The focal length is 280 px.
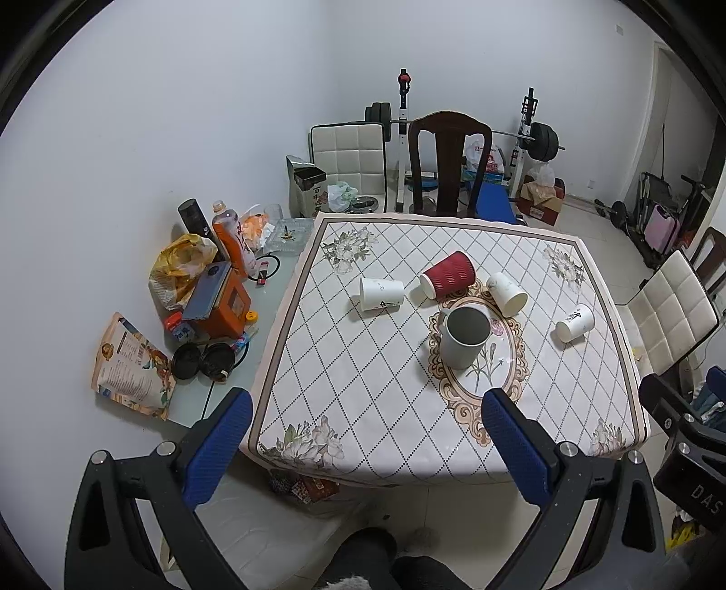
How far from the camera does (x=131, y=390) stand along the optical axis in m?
0.39

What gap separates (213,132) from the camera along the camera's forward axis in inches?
23.35

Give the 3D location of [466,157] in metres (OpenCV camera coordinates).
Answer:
(0.836, -1.240, 1.960)

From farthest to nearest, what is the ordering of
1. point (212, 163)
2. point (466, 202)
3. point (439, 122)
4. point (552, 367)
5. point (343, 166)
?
1. point (466, 202)
2. point (343, 166)
3. point (439, 122)
4. point (212, 163)
5. point (552, 367)

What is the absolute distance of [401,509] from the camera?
877mm

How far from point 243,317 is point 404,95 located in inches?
77.31

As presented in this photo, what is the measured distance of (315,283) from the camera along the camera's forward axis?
67.9cm

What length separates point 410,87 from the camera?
1684 millimetres

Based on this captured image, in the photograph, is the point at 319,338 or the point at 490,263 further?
the point at 490,263

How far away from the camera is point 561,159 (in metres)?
1.90

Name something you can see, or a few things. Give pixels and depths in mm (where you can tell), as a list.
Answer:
- patterned tablecloth [363,386]: 510 mm
- red ribbed paper cup [447,275]: 582 mm
- grey mug [465,336]
- dark wooden chair [449,164]: 1214 mm

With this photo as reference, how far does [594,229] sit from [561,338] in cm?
243.5

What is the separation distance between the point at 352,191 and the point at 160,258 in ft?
3.67

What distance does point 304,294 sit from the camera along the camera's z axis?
660 mm

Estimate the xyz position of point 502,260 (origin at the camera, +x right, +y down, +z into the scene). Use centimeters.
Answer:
(37.5, -13.0, 69.2)

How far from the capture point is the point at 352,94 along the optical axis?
1778mm

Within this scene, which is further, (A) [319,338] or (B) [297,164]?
(B) [297,164]

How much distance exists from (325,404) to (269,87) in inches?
44.22
